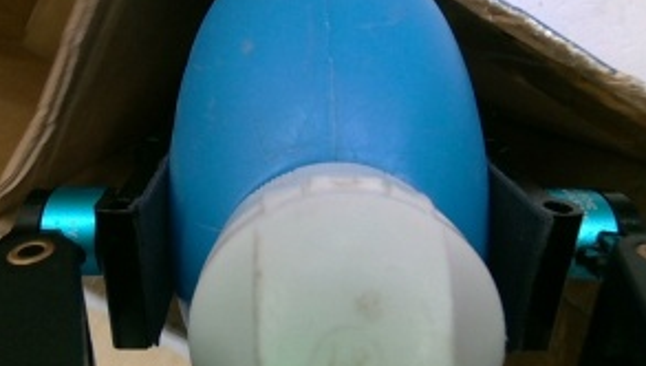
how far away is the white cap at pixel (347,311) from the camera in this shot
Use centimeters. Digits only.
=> 5.6
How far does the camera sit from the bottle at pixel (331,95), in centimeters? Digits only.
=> 7.7
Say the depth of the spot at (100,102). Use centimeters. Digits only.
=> 12.7
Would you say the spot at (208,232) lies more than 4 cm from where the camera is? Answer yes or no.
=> yes
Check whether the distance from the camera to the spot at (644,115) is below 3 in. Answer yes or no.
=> no
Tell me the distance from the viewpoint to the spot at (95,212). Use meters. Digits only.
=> 0.074
